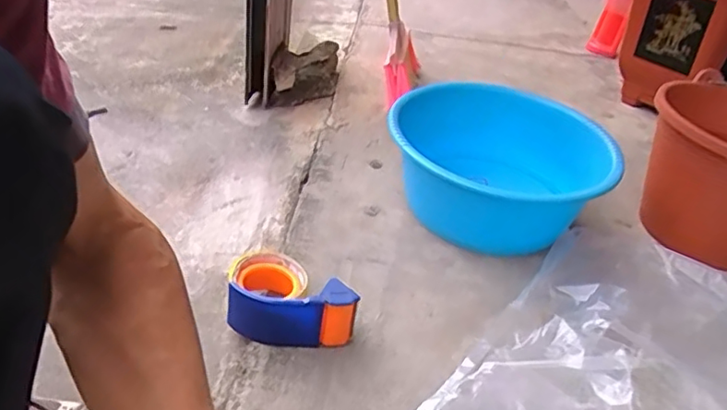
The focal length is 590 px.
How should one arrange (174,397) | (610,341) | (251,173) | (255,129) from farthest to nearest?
(255,129)
(251,173)
(610,341)
(174,397)

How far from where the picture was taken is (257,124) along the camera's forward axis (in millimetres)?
1075

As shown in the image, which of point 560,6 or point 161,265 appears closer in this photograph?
point 161,265

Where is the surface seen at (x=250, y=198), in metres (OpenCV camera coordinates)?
(-0.165, -0.009, 0.861)

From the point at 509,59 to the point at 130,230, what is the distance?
1.251 metres

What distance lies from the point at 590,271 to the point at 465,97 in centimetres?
36.9

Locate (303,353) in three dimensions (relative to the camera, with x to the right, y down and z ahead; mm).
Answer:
(-63, 156, 620)

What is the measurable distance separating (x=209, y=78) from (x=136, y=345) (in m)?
0.982

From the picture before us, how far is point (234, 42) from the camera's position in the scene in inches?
55.24

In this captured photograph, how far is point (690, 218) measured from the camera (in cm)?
92.3

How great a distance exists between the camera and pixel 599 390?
0.564 m

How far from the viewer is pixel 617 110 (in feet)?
4.189

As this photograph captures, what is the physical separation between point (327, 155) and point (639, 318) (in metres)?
0.515

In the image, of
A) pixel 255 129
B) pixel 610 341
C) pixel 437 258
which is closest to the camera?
pixel 610 341

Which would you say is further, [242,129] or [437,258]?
[242,129]

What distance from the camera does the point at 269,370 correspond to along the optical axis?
596 mm

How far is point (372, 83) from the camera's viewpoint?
1.208m

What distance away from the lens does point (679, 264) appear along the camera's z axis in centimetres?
77.3

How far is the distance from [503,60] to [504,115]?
536 millimetres

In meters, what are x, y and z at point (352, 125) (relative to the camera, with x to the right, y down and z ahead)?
(-0.019, -0.142, 1.045)

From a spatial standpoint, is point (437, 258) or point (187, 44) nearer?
point (437, 258)

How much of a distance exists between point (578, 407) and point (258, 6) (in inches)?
32.51

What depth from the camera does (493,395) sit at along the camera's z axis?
60.1cm
